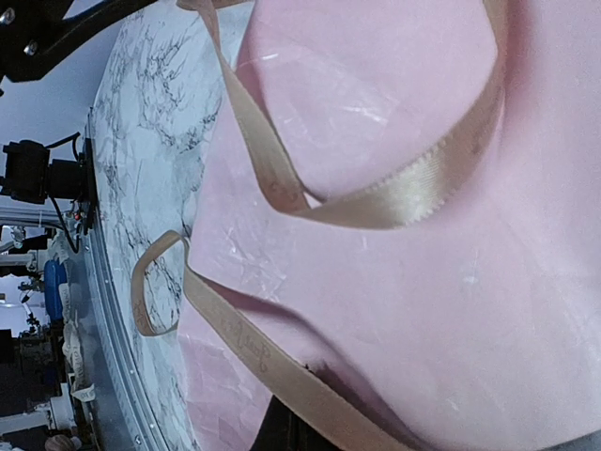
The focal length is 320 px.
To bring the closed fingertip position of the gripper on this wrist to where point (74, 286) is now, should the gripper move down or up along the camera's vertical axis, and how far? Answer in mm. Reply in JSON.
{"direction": "down", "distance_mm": 73}

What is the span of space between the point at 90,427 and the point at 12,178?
1.712 feet

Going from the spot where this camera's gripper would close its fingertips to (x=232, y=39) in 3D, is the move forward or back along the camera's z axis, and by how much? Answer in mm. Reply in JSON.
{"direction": "forward", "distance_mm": 59}

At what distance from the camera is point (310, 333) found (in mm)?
91

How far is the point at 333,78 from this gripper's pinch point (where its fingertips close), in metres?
0.10

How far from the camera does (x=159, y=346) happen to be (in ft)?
0.65

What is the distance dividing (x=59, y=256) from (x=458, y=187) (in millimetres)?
847

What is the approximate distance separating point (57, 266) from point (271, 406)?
0.82 metres

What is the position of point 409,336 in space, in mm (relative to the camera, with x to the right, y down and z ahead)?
(27, 26, 69)

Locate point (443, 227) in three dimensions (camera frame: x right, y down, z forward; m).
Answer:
(0.033, 0.001, 0.065)

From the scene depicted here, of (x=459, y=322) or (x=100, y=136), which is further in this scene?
(x=100, y=136)

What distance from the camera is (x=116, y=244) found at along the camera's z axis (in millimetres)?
281

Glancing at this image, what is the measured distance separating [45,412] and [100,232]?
83.7 cm

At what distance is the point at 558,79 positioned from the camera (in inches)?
1.81

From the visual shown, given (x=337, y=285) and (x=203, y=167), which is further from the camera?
(x=203, y=167)

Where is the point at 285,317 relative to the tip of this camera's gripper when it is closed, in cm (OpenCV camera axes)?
(-0.4, -2.3, 0.5)

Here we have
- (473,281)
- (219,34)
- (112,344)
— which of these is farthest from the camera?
(112,344)

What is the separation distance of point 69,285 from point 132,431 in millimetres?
493

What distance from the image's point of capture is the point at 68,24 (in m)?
0.09

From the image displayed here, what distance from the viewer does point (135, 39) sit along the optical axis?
330mm

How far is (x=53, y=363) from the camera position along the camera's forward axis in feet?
7.86

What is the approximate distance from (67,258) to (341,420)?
0.82 m

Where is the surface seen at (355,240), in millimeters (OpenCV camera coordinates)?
(16, 4, 84)

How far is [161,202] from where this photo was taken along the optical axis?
0.20 meters

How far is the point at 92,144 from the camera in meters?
0.46

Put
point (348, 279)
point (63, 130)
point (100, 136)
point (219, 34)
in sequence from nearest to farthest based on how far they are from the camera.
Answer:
point (348, 279)
point (219, 34)
point (100, 136)
point (63, 130)

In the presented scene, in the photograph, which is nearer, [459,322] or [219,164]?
[459,322]
